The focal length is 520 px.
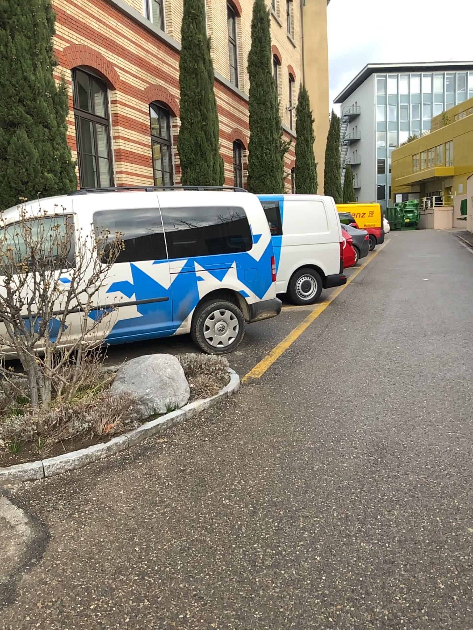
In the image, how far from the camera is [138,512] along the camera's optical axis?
9.16 feet

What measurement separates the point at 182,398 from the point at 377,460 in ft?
5.05

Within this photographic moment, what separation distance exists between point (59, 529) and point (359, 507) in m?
1.56

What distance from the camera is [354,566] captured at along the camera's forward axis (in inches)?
91.4

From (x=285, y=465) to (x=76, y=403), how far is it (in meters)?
1.50

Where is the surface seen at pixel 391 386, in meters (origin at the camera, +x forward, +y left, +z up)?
(4.42, -1.32, -0.66)

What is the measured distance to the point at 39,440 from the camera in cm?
340

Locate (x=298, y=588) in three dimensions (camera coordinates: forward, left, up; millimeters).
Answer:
(2191, -262, -1172)

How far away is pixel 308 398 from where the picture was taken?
4.33 meters

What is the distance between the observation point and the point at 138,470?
3262 mm

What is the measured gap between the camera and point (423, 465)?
3.18m

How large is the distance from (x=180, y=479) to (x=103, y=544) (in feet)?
2.26

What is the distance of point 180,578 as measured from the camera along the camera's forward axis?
89.4 inches

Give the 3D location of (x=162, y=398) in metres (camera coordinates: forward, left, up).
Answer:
(3.96, 0.55, -0.69)

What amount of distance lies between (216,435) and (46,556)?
1.52m

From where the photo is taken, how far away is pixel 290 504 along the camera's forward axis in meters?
2.82

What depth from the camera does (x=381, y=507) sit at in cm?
277
